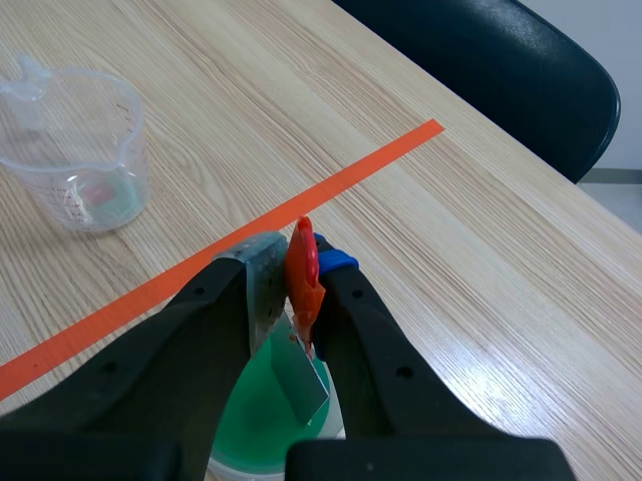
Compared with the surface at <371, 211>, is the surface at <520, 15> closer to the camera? nope
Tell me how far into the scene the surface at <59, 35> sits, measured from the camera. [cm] 41.1 cm
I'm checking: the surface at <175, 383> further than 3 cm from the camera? yep
